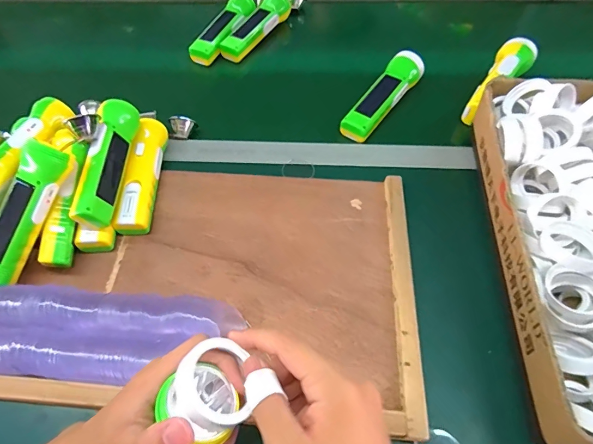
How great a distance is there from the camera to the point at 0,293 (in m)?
0.397

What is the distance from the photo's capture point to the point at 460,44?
914mm

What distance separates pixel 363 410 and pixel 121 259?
0.350 metres

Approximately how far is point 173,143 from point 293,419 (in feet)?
1.455

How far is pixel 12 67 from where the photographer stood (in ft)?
2.572

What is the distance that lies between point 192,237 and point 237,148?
16.2 cm

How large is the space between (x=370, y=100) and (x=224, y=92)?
0.937 ft

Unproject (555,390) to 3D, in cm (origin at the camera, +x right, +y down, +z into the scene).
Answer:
(21.0, 13.8, 33.4)

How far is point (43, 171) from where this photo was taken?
1.316 ft

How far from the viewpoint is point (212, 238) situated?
0.479 metres

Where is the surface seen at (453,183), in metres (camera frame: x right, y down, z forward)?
(0.207, -0.051, 0.537)

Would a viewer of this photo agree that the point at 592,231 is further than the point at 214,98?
No

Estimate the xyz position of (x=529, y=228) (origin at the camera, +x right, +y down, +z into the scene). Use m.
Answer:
(0.232, 0.006, 0.410)

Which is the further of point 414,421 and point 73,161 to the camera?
point 73,161

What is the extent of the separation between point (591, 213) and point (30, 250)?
595mm

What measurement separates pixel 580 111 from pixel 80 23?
906mm

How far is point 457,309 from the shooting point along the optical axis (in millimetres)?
445

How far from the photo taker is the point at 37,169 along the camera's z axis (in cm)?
39.7

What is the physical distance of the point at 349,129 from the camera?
0.573 metres

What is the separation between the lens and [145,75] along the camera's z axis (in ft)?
2.381

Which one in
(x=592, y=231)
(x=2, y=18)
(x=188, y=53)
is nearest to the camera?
(x=592, y=231)

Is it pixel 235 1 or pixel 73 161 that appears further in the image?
pixel 235 1

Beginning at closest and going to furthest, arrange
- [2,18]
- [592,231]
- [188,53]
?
[592,231] → [188,53] → [2,18]
